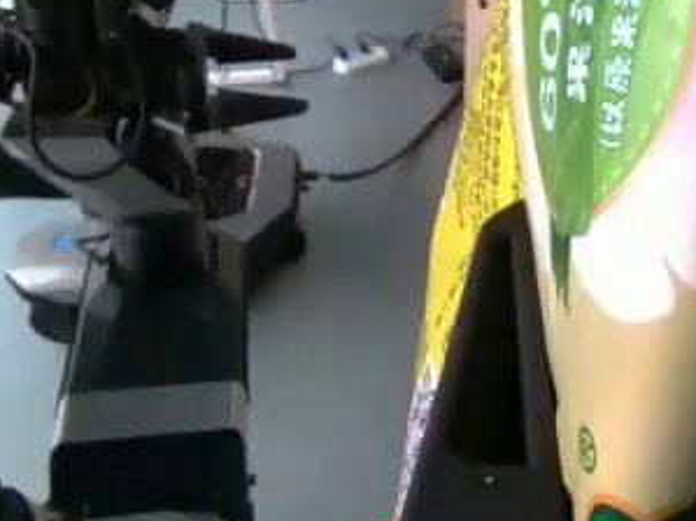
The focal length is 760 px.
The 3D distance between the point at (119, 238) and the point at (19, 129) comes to 13 centimeters.
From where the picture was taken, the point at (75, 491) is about 60 centimeters away.
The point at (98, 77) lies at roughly 63 centimeters from the camera.
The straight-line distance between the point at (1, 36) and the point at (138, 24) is 10 centimeters.
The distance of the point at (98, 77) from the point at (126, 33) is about 4 centimeters.
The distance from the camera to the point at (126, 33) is 63 centimeters.
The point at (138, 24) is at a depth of 64 centimeters.
